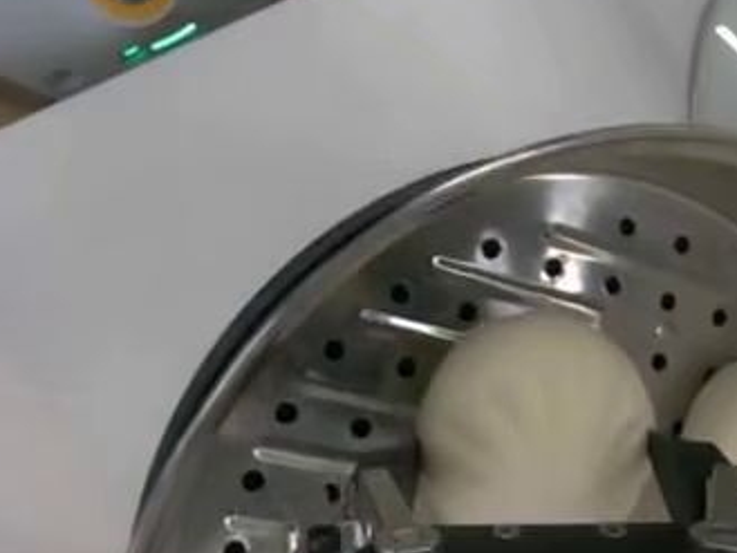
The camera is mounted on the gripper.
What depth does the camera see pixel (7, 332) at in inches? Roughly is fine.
about 15 inches

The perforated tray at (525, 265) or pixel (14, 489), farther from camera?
pixel (14, 489)

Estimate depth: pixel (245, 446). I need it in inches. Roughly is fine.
about 9 inches

